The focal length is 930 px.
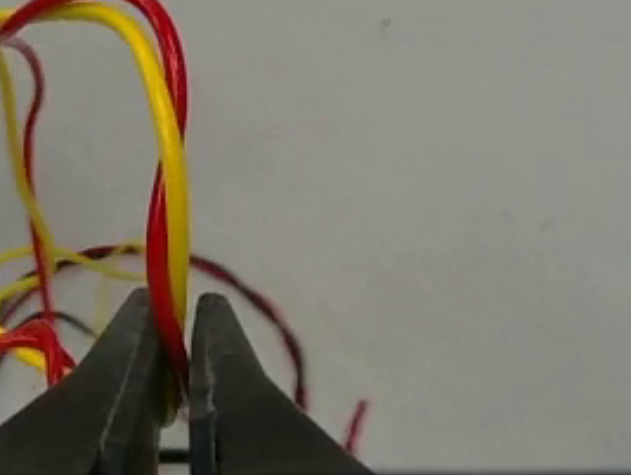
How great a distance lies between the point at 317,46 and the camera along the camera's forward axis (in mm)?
523

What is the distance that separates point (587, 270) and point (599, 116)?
8.3cm

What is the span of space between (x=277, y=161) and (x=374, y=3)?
0.370 feet

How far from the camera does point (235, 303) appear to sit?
1.508ft

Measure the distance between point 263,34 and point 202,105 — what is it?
0.057m

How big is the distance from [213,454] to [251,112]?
43.7 cm

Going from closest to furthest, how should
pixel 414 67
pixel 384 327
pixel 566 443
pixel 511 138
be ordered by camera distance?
pixel 566 443 → pixel 384 327 → pixel 511 138 → pixel 414 67

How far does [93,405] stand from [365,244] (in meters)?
0.371

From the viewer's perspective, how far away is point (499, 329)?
1.403ft

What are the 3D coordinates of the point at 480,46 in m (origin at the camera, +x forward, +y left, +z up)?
(0.500, -0.087, 0.102)

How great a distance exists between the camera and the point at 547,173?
0.458 m

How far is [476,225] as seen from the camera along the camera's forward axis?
0.453 metres

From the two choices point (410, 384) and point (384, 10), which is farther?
point (384, 10)

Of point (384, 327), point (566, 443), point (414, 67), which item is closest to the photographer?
point (566, 443)

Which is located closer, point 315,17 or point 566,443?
point 566,443

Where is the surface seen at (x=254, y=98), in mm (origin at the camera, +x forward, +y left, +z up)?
(516, 35, 78)

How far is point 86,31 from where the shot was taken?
1.865ft

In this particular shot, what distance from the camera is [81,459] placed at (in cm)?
7.9

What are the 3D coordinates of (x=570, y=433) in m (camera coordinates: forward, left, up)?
(0.401, -0.106, -0.082)

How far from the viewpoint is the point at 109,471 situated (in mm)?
79

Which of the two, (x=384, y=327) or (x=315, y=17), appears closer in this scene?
(x=384, y=327)

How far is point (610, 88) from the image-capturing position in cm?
47.2

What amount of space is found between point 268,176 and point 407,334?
116 mm
